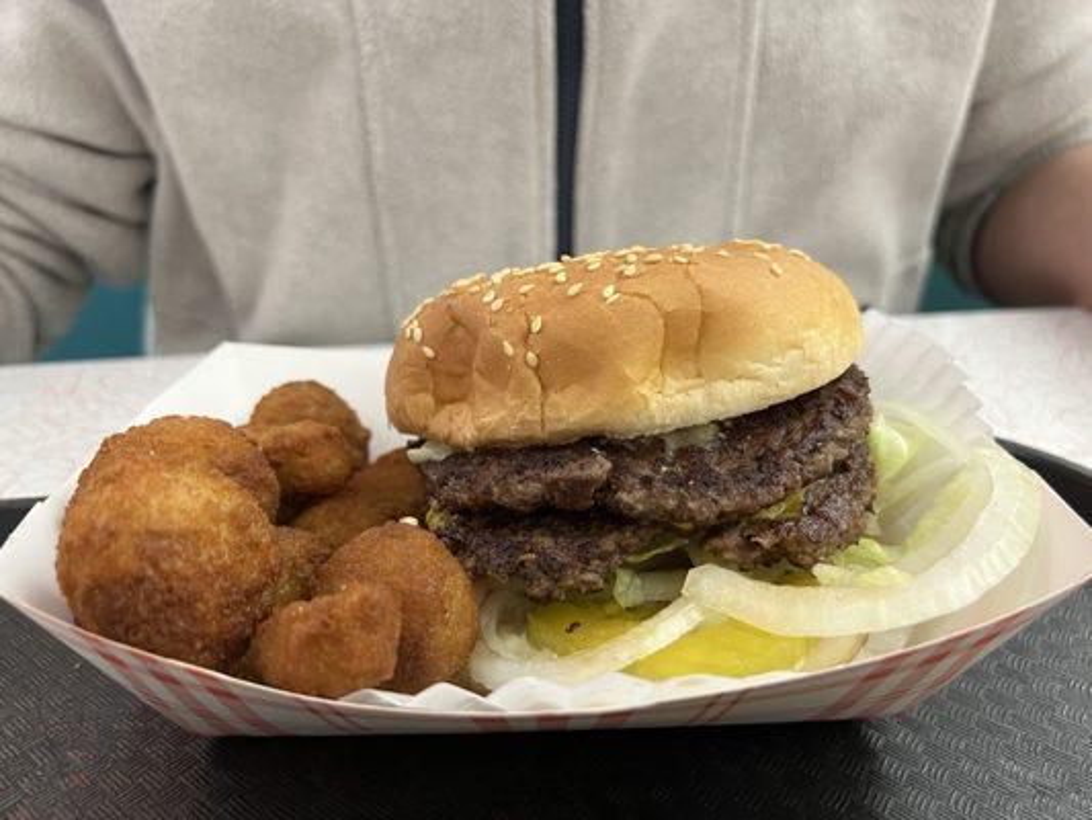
* **est. length of the top bun at <621, 343>:** 10 centimeters.
* **estimated depth of the onion slice at <908, 599>:** 30 centimeters.
* **length of the beef patty at <670, 466>:** 10 centimeters.
